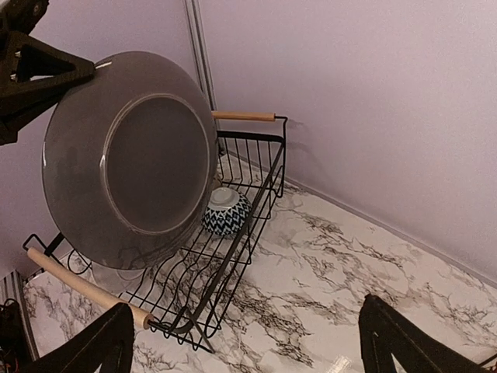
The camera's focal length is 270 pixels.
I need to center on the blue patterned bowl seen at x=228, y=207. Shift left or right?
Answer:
Measured against the claw, the blue patterned bowl seen at x=228, y=207 lies left.
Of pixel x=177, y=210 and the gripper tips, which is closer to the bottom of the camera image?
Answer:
The gripper tips are nearer the bottom of the camera image than pixel x=177, y=210.
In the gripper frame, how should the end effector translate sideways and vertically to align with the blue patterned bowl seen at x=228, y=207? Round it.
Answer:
Aligning the claw with the blue patterned bowl seen at x=228, y=207 in the gripper frame takes 2cm to the left and 18cm down.
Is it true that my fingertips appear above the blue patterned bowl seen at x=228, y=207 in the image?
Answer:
No.
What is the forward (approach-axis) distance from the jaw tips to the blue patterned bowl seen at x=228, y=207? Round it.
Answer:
The approach-axis offset between the TCP and the blue patterned bowl seen at x=228, y=207 is 39cm.
